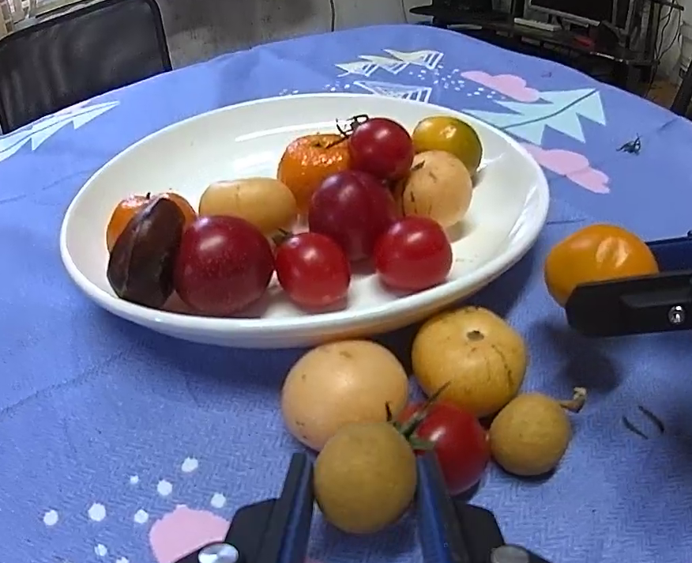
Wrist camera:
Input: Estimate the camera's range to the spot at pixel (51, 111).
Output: 0.915 m
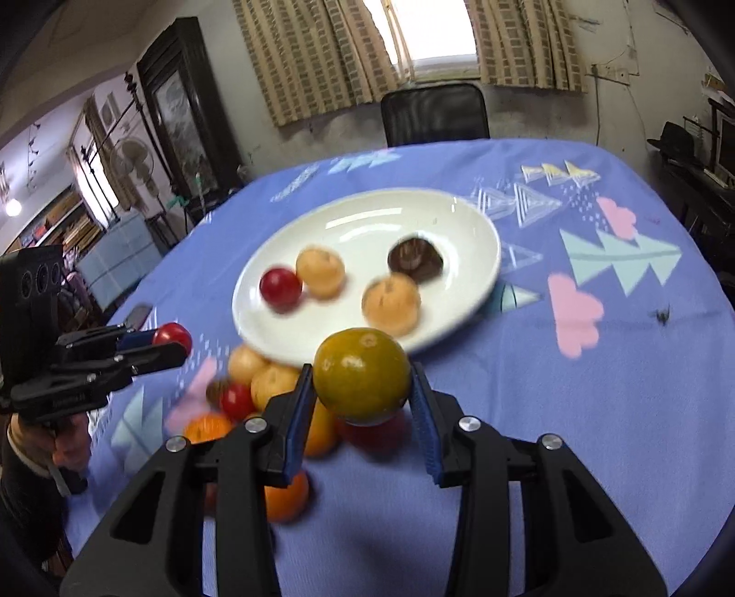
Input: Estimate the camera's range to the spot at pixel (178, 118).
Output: 1.202 m
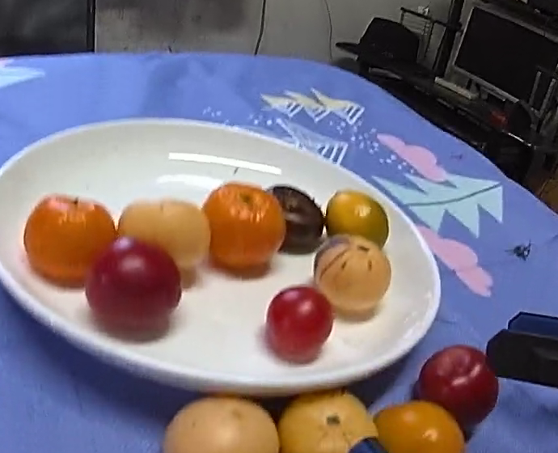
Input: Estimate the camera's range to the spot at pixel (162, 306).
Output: 0.199 m
